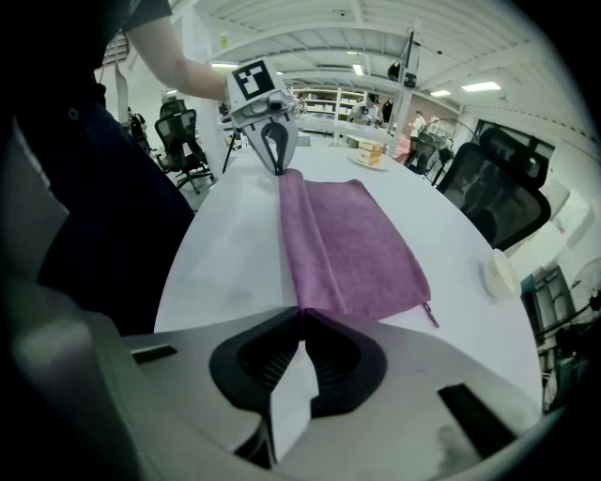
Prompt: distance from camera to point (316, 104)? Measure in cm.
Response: 422.1 cm

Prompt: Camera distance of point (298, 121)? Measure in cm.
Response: 115.2 cm

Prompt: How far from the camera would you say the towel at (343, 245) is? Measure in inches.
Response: 7.7 in

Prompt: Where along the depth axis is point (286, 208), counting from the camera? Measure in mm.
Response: 217 mm

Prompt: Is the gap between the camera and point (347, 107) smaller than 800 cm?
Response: Yes

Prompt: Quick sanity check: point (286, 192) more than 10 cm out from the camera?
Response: Yes

